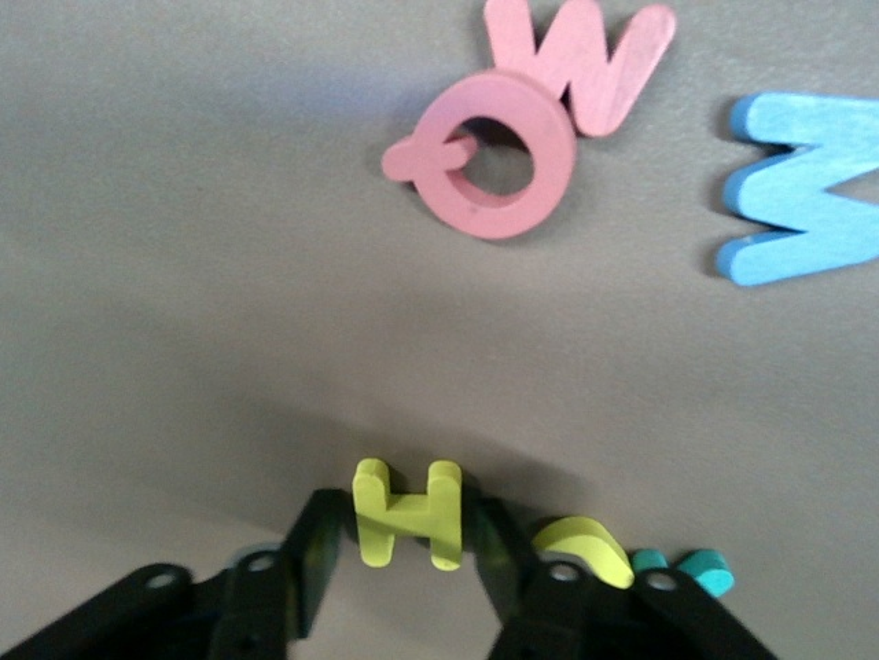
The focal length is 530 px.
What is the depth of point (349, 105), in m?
0.115
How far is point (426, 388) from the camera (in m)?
0.138
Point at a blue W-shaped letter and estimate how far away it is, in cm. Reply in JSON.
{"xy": [826, 230], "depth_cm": 10.9}
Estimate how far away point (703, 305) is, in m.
0.124
